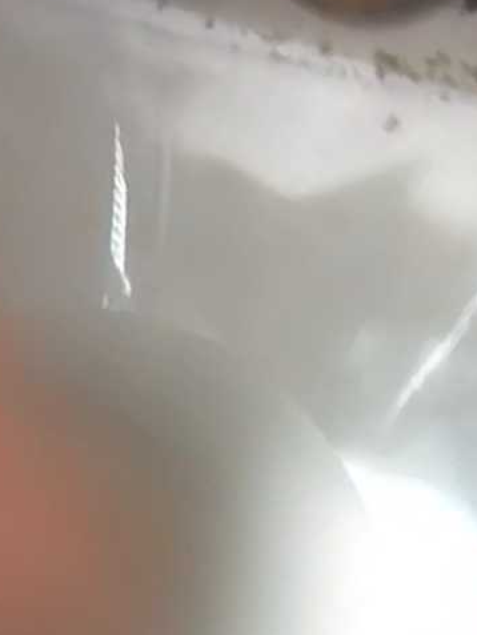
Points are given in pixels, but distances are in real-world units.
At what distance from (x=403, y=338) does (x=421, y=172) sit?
3.39 inches

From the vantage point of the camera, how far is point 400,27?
508 mm

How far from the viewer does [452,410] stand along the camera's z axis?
0.484 meters

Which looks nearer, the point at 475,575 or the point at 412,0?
the point at 475,575

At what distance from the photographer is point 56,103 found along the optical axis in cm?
49.9

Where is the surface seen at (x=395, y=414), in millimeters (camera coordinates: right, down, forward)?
(80, 51, 493)

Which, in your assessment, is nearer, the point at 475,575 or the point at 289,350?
the point at 475,575

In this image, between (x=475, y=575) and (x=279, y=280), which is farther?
(x=279, y=280)

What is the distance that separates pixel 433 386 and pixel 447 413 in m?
0.015

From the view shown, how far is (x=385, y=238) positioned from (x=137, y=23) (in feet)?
0.577

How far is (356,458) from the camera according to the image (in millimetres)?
495

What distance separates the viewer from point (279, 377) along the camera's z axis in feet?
1.657

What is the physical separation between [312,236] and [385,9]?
0.425 feet

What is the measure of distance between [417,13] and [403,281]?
0.148 metres

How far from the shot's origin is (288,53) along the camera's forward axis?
0.487 meters

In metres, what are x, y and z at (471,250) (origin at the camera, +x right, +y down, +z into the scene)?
(0.116, -0.034, 0.479)

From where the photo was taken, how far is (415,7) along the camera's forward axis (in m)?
0.509

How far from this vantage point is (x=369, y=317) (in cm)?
49.7

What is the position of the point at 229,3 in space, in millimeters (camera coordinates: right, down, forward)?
(-5, -169, 494)

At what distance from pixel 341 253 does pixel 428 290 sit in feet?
0.159

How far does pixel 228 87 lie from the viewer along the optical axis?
493 millimetres
